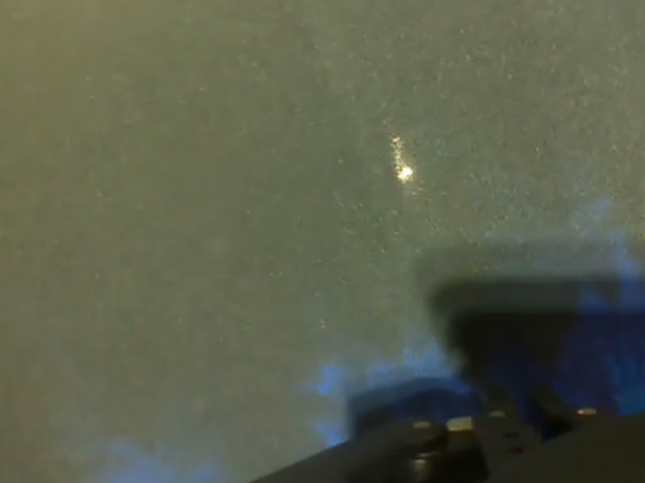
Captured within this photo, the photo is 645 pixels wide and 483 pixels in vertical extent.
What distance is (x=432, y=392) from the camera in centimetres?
28.0

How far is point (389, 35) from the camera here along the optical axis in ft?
0.92

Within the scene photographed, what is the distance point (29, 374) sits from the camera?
0.30 meters

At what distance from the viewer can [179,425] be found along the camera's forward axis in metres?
0.29

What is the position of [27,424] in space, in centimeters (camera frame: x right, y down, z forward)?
(-11.7, 7.3, 29.9)

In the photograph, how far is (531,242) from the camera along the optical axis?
10.82 inches

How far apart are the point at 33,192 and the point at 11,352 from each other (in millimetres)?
64

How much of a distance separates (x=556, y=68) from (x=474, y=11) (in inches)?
1.54

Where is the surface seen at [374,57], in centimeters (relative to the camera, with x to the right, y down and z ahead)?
(2.0, -7.3, 28.0)

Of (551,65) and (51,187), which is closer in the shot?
(551,65)

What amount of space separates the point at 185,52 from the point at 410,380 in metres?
0.16

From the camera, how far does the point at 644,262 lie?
0.27 metres

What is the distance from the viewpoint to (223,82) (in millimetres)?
286

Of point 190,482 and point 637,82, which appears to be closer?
point 637,82

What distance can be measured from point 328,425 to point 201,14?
0.558 feet

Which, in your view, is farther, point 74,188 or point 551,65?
point 74,188

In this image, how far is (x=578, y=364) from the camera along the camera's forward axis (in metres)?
0.27

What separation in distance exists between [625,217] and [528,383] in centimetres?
7.6

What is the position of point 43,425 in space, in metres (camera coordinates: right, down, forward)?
(-0.110, 0.073, 0.298)

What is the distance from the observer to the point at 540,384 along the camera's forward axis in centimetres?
27.5

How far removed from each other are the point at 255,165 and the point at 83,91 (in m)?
0.07
